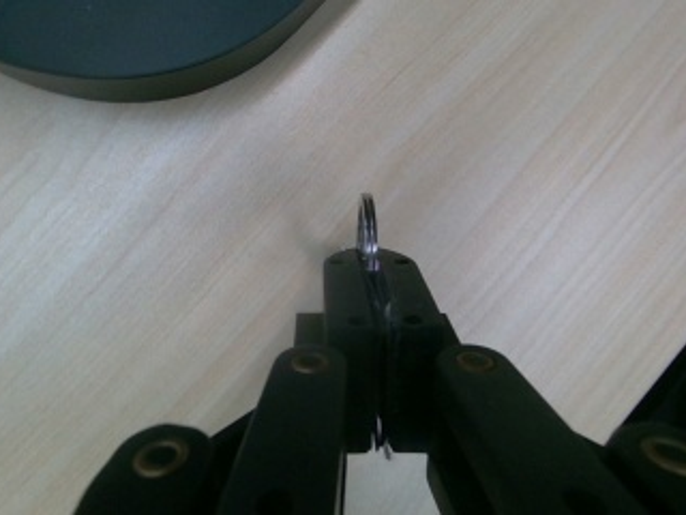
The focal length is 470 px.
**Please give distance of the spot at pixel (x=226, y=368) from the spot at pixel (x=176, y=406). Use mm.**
Roughly 21 millimeters

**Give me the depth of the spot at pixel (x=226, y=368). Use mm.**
Roughly 157 millimeters

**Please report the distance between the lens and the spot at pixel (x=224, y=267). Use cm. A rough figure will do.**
Roughly 15 centimeters

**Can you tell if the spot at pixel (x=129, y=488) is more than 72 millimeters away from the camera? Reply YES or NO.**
NO

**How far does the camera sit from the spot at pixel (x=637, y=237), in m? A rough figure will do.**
Roughly 0.19 meters

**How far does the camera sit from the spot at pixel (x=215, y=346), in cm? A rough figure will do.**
Roughly 15 centimeters

